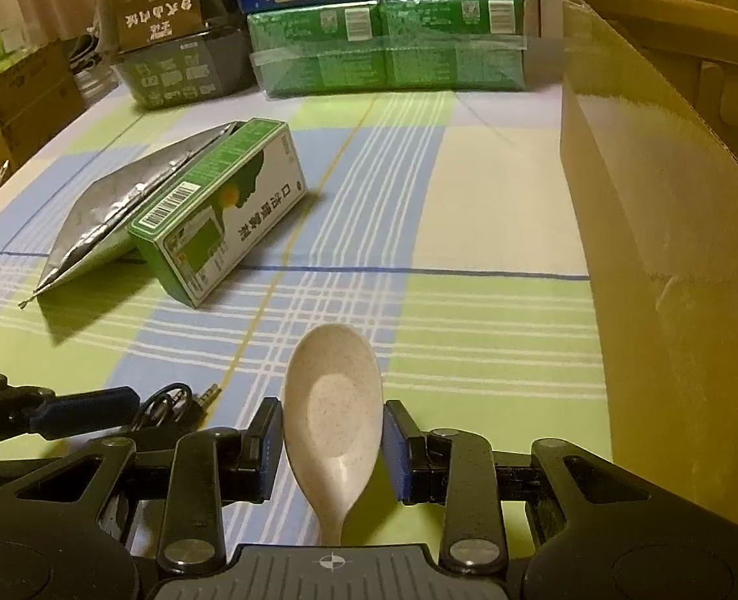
Q1. How far away does the point at (123,339) sit from the point where this was shot? A rough figure will do.
A1. Roughly 254 millimeters from the viewpoint.

Q2. How far away does the point at (490,511) sit from the point where this was shot? A rough figure will do.
A2. Roughly 69 millimeters from the viewpoint.

Q3. How far away does the point at (386,113) sit from the point where this was shot? A rough figure will do.
A3. Roughly 411 millimeters from the viewpoint.

Q4. How far away does the point at (462,47) sit from the point where this was shot? A rough figure will do.
A4. Roughly 392 millimeters from the viewpoint.

Q5. How far away does the point at (288,73) sit from the point where this was shot? A rough figure will do.
A5. Roughly 443 millimeters from the viewpoint.

Q6. How far away does the point at (10,57) sit from the point where this was shot? A rough figure will do.
A6. Roughly 982 millimeters from the viewpoint.

Q7. Camera-to-point at (464,540) range? A rough figure will do.
A7. Roughly 62 millimeters.

Q8. Length of the straight line joining the point at (464,540) and the point at (490,511)? A rough figure will do.
A8. It comes to 9 millimeters.

